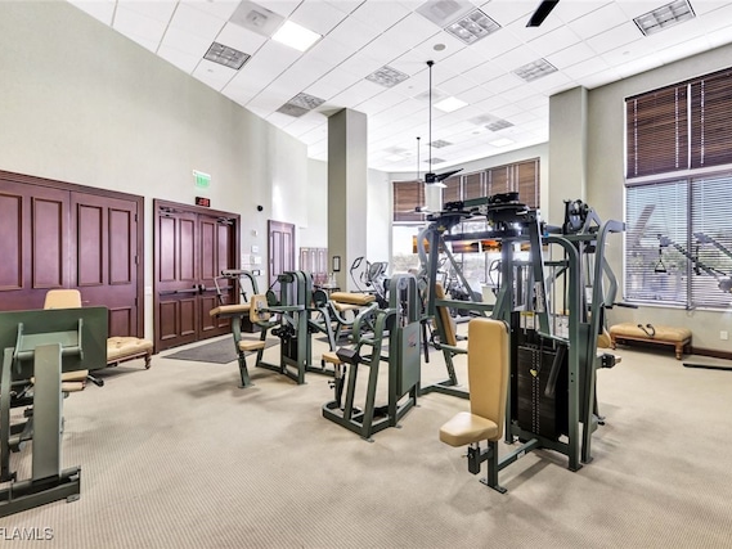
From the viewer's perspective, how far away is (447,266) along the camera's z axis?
1033 cm

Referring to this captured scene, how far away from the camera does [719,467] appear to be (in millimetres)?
2633

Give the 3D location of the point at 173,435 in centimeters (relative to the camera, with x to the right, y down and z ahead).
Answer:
(-161, 135, 324)

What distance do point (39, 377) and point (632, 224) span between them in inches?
310

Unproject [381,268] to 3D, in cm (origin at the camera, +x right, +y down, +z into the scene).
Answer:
(31, -13, 736)

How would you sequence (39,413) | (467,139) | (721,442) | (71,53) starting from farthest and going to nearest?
(467,139)
(71,53)
(721,442)
(39,413)

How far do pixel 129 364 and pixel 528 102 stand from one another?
322 inches

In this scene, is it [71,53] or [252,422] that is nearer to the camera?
[252,422]

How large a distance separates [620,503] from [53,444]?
3.45 metres

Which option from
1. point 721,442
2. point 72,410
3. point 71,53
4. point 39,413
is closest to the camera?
point 39,413

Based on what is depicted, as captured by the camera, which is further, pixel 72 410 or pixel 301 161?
pixel 301 161

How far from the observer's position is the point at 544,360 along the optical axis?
2.80 meters

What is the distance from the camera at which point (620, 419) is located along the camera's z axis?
137 inches

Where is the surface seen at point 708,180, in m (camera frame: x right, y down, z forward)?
(5.24, -1.44, 5.70)

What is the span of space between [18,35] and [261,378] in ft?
15.5

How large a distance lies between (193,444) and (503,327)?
2.56m

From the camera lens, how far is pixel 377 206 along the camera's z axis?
12235 millimetres

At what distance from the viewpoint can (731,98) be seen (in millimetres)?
5424

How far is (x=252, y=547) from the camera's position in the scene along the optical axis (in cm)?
197

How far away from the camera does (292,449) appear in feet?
9.74

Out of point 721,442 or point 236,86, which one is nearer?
point 721,442

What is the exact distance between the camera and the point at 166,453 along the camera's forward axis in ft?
9.64

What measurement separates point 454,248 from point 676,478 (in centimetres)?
788
